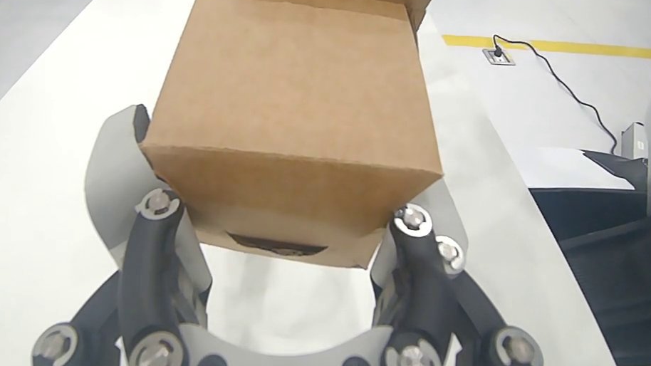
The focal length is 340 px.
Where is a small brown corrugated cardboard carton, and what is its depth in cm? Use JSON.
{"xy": [293, 125], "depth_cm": 8.8}
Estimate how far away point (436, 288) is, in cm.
7.3
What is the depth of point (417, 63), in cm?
10.0
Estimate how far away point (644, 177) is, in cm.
63.8
